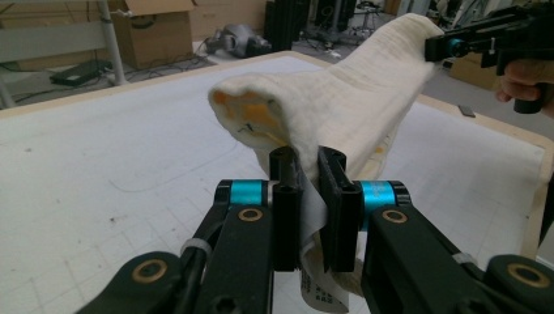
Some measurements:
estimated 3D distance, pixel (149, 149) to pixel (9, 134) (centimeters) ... 16.3
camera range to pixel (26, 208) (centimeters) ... 23.8
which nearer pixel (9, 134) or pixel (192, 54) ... pixel (9, 134)
